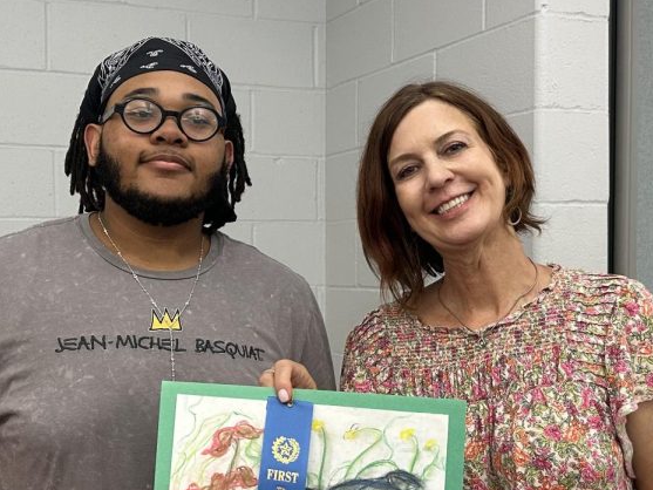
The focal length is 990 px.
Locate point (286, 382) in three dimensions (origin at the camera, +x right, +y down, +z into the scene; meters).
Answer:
(-0.05, 0.17, 1.22)

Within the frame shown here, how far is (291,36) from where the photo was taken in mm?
2962

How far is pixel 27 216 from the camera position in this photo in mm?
2615

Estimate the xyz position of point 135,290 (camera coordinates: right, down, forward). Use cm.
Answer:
(-27, 6, 140)

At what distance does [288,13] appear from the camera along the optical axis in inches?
117

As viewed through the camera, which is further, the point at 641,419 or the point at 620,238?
the point at 620,238

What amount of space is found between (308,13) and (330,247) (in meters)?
0.70

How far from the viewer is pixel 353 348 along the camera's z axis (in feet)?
4.94

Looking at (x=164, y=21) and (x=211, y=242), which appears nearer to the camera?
(x=211, y=242)

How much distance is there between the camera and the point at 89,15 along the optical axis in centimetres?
269

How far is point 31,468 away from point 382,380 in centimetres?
51

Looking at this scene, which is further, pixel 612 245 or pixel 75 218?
pixel 612 245

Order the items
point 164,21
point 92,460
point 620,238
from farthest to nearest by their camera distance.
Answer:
point 164,21, point 620,238, point 92,460

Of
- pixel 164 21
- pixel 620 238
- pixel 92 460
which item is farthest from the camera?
pixel 164 21

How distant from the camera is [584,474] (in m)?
1.30

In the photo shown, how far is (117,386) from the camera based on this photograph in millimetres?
1331

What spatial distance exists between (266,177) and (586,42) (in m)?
1.06

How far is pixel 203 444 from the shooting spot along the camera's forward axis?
120 centimetres

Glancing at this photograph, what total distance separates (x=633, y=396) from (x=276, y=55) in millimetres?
1867

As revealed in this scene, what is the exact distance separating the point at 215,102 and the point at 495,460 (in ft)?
2.13

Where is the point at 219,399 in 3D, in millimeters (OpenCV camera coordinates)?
(-131, 189, 1202)

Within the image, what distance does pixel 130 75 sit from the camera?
1.47 metres

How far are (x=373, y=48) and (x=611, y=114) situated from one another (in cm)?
74
